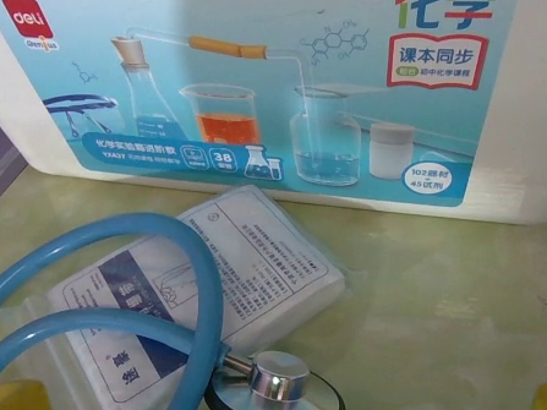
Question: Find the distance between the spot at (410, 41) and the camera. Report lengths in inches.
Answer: 5.9 inches

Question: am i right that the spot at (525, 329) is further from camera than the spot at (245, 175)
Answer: no

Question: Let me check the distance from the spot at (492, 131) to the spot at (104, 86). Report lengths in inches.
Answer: 5.9 inches

